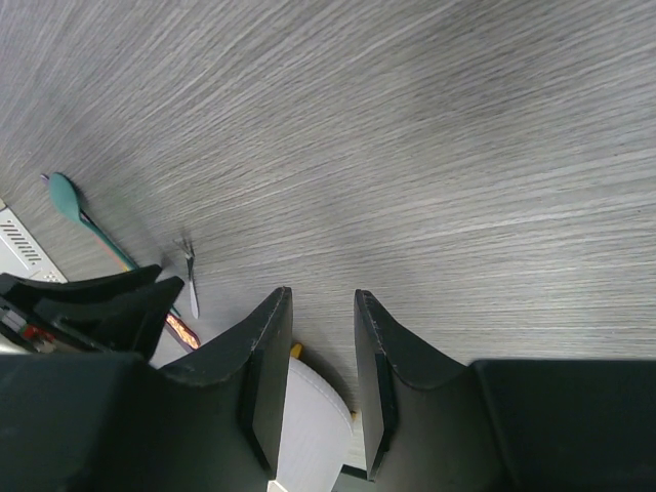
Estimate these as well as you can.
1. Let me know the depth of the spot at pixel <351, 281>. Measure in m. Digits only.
0.250
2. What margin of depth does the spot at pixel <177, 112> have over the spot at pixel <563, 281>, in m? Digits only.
0.052
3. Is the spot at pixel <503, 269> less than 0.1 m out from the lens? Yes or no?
no
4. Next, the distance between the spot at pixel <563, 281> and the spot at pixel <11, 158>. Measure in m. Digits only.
0.467
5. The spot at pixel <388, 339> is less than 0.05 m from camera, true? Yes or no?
no
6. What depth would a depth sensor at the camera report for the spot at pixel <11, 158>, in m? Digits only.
0.381
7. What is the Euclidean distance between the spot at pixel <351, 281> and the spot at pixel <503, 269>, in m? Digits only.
0.092
